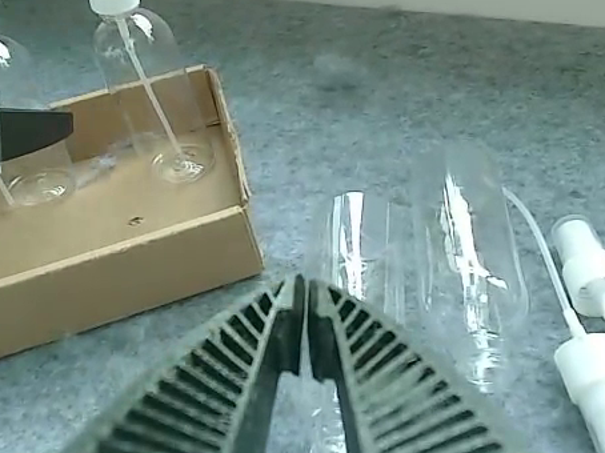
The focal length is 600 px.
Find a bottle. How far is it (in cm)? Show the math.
Pixel: (137, 53)
Edges: (98, 65), (171, 33)
Apparent size = √((171 - 98)² + (65 - 33)²) = 80 px
Physical size ≈ 3.9 cm
Depth = focal length × physical size / apparent size = 600 × 3.9 / 80 = 29.2 cm
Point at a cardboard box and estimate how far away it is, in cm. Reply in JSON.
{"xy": [4, 281], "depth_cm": 23.9}
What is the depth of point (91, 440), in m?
0.080
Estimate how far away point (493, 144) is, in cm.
33.5
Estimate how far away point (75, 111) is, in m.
0.355
